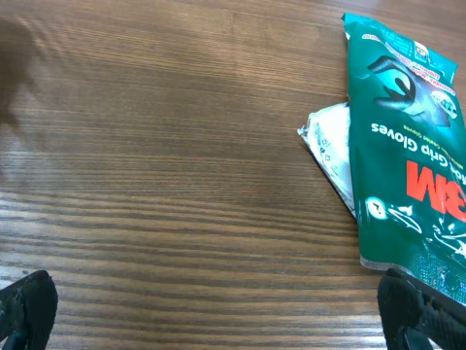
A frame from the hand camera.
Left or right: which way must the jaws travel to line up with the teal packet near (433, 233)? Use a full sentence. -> With respect to the fingers, the teal packet near (433, 233) is located on the right.
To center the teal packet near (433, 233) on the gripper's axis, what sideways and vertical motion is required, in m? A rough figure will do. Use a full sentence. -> It's 0.14 metres to the right and 0.05 metres down in the gripper's frame.
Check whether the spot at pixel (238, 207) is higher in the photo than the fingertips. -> Yes.
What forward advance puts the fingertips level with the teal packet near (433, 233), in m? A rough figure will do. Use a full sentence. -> For the fingertips to be even with the teal packet near (433, 233), the arm must advance 0.10 metres.
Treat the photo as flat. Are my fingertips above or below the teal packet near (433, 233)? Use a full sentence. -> In the photo, the fingertips are below the teal packet near (433, 233).
